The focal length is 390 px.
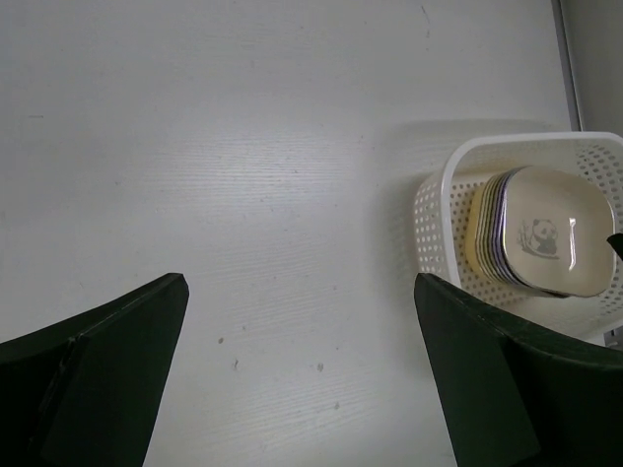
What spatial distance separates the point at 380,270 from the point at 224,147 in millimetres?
215

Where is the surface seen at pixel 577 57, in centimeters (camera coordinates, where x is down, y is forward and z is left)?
(-29.7, 64.6, -44.9)

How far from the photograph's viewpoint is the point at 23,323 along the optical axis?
0.308 meters

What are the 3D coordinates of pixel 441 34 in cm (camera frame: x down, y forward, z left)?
(-26.2, 50.7, -17.1)

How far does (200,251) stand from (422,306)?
0.266m

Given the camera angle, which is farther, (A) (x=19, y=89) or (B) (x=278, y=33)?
(B) (x=278, y=33)

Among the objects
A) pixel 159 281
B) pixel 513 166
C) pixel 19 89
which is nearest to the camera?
pixel 159 281

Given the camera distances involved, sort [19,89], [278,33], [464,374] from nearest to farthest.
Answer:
[464,374] < [19,89] < [278,33]

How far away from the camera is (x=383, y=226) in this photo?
444 millimetres

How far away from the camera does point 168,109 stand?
0.366m

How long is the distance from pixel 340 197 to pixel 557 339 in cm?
35.0

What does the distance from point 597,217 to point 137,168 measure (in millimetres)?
513

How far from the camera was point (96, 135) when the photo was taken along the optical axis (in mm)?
341

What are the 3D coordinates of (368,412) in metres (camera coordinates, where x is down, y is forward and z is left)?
(0.195, 0.414, -0.062)

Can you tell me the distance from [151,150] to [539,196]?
0.435 m

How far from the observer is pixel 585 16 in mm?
638

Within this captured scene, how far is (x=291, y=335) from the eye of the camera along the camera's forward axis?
390 millimetres

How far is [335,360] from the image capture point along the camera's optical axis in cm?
40.5

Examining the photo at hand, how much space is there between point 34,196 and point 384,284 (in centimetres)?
34.7

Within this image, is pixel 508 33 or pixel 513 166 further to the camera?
pixel 508 33

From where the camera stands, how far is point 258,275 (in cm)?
38.4

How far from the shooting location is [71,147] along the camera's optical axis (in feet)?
1.093

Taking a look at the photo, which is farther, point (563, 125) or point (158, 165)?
point (563, 125)
